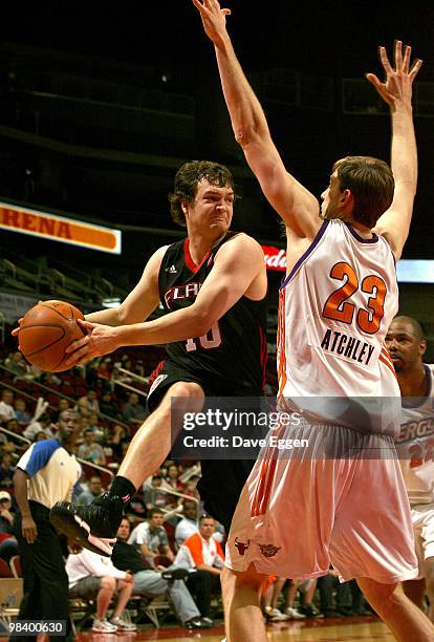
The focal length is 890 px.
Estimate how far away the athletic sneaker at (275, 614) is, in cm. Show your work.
Opposite edges: (265, 615), (288, 616)
True size across the line of sight ≈ 28.5 cm
Apparent size = √((288 - 265)² + (616 - 615)²) = 23 px
Distance = focal length × true size / apparent size = 890 × 28.5 / 23 = 1102.8 cm
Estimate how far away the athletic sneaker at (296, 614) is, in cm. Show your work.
Opposite edges: (285, 611), (305, 616)
True size across the line of sight ≈ 27.0 cm
Apparent size = √((305 - 285)² + (616 - 611)²) = 21 px
Distance = focal length × true size / apparent size = 890 × 27.0 / 21 = 1144.3 cm
